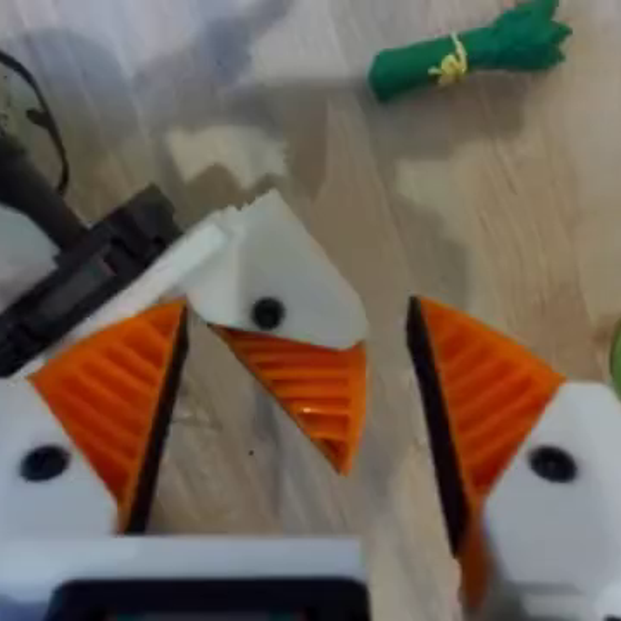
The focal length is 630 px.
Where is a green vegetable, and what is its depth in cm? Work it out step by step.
Location: (473, 50)
Opposite edges: (371, 91), (565, 25)
Size in the image = √((565 - 371)² + (91 - 25)²) = 205 px
Physical size ≈ 9.9 cm
Depth = focal length · physical size / size in the image = 630 · 9.9 / 205 = 30.4 cm
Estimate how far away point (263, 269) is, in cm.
19.1
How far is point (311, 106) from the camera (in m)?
0.348
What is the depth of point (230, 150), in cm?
35.7
